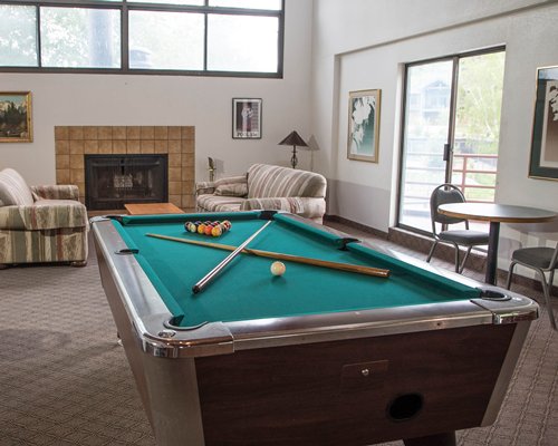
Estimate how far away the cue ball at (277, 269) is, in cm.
251.4
